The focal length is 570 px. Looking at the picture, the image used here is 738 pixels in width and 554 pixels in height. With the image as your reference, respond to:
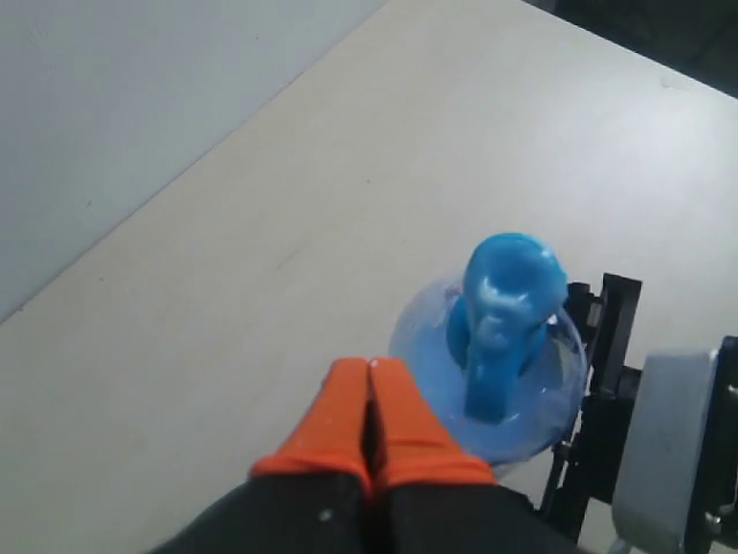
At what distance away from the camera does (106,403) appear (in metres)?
0.431

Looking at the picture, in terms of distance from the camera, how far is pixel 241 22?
0.498 metres

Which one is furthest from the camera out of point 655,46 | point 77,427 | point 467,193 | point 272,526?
point 655,46

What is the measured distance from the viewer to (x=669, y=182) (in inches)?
22.61

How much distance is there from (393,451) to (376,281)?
0.416 metres

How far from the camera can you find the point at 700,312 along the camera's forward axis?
498mm

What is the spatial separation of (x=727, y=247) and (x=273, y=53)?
18.50 inches

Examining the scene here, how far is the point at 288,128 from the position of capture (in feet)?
1.924

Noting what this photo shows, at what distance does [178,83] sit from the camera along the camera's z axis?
47.6 cm

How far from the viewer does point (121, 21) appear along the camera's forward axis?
0.397m

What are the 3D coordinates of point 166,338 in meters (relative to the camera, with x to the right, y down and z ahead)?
(-0.162, 0.071, 0.460)

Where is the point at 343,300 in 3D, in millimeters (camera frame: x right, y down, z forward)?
(-21, 43, 486)

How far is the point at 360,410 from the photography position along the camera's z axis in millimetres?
93

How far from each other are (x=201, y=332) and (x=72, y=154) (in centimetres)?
16.6

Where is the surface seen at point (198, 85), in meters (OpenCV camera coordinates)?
(-0.147, -0.144, 0.498)

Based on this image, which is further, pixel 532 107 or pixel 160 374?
pixel 532 107

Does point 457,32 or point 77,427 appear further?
point 457,32

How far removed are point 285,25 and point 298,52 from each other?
4.5cm

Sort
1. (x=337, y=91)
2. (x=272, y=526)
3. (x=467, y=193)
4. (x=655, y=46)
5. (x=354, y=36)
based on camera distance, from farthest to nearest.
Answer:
1. (x=655, y=46)
2. (x=354, y=36)
3. (x=337, y=91)
4. (x=467, y=193)
5. (x=272, y=526)

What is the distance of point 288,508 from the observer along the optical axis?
0.066 meters

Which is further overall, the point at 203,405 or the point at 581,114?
the point at 581,114

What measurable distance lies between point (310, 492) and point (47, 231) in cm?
45.0

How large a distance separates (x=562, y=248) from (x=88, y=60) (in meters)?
0.414
